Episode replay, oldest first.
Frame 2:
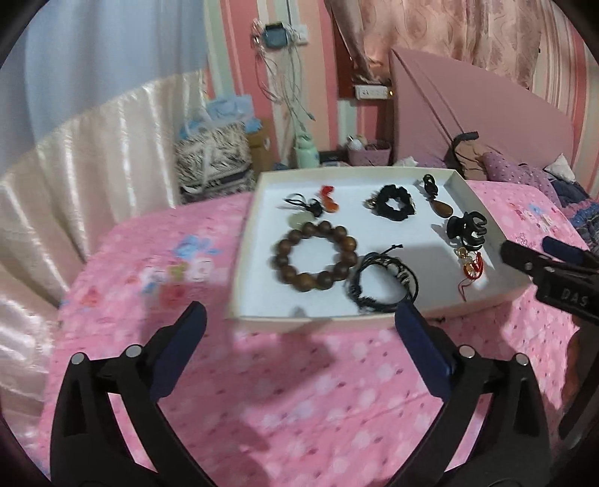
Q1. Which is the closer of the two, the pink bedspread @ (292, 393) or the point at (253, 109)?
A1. Looking at the pink bedspread @ (292, 393) and the point at (253, 109), the camera sits closer to the pink bedspread @ (292, 393).

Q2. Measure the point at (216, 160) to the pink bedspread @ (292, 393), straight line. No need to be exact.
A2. As the crow flies, the point at (216, 160) to the pink bedspread @ (292, 393) is 617mm.

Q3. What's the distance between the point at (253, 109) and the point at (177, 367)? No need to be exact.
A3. From the point at (253, 109) to the point at (177, 367) it is 1039mm.

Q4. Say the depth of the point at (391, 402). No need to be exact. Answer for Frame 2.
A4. The distance from the camera to the point at (391, 402) is 144mm.

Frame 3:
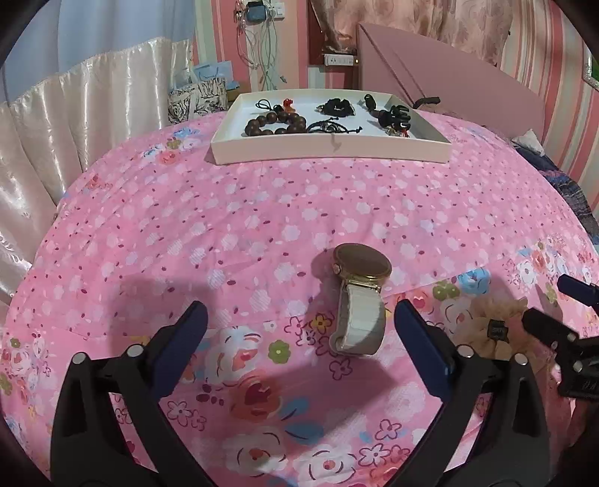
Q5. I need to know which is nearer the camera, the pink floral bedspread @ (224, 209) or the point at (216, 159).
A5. Between the point at (216, 159) and the pink floral bedspread @ (224, 209), the nearer to the camera turns out to be the pink floral bedspread @ (224, 209).

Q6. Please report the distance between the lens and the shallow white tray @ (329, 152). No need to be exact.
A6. From the lens, the shallow white tray @ (329, 152) is about 270mm away.

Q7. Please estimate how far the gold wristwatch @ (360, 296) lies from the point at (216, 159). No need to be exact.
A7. The direct distance between the gold wristwatch @ (360, 296) and the point at (216, 159) works out to 238mm.

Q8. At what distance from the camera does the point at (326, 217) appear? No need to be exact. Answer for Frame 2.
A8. Along the camera's viewing axis, the point at (326, 217) is 307mm out.

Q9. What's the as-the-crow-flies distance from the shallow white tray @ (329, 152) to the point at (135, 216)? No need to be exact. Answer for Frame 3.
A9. The real-world distance between the shallow white tray @ (329, 152) and the point at (135, 216) is approximately 243mm.

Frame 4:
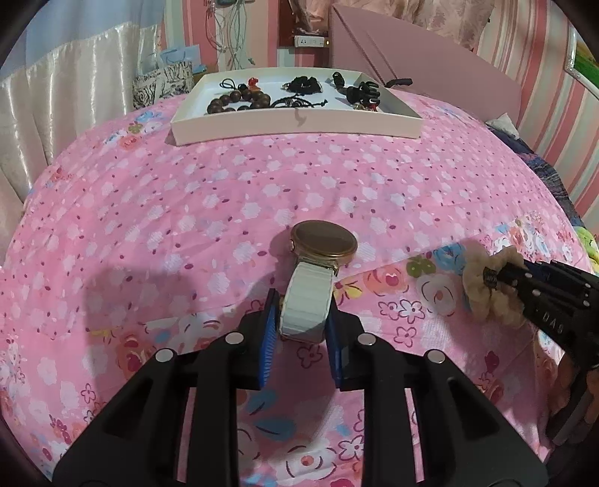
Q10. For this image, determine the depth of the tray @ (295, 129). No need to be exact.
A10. The tray @ (295, 129) has a depth from the camera of 253mm.

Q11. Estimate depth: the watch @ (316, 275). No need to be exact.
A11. In this image, the depth of the watch @ (316, 275) is roughly 115mm.

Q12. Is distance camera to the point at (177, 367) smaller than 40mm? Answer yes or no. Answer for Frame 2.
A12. no

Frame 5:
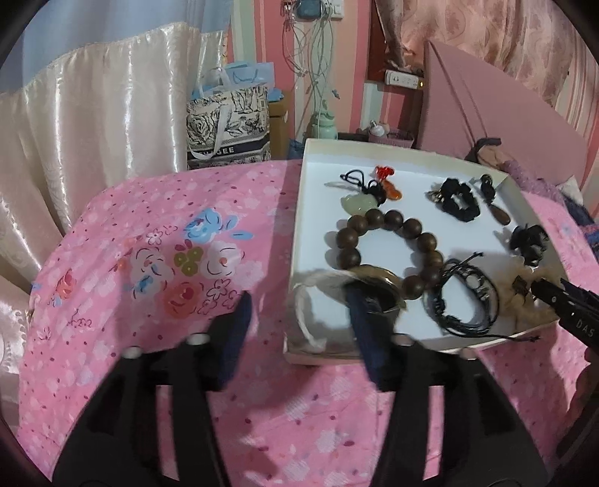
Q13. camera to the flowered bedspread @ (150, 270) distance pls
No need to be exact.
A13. The flowered bedspread @ (150, 270) has a depth from the camera of 153mm.

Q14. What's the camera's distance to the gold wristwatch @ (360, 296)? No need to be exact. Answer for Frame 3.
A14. Along the camera's viewing axis, the gold wristwatch @ (360, 296) is 121mm out.

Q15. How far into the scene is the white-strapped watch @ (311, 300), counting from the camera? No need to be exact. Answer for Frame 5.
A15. From where the picture was taken, the white-strapped watch @ (311, 300) is about 167mm away.

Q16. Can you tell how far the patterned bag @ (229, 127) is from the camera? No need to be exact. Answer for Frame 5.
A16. The photo places the patterned bag @ (229, 127) at a depth of 511mm.

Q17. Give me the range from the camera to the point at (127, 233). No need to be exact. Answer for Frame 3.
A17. Relative to the camera, the point at (127, 233) sits at a depth of 196mm.

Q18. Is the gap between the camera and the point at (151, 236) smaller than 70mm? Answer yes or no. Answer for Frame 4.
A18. no

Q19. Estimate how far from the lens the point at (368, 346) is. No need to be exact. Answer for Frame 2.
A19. The distance from the camera to the point at (368, 346) comes out to 185mm.

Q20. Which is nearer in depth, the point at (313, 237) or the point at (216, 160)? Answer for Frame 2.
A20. Between the point at (313, 237) and the point at (216, 160), the one closer to the camera is the point at (313, 237).

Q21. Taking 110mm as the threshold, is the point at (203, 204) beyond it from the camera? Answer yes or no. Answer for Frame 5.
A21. yes

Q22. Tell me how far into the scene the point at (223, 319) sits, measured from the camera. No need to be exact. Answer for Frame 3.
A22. The distance from the camera to the point at (223, 319) is 144mm.

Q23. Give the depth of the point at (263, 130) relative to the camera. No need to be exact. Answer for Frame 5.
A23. The estimated depth of the point at (263, 130) from the camera is 562mm.

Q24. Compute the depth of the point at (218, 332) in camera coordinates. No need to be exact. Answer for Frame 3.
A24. The point at (218, 332) lies at roughly 137mm from the camera.

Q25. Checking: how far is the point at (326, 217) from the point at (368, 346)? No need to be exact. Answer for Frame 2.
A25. The actual distance between the point at (326, 217) and the point at (368, 346) is close to 176mm.

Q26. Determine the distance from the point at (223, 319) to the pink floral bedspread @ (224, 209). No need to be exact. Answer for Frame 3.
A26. The direct distance between the point at (223, 319) and the pink floral bedspread @ (224, 209) works out to 111mm.

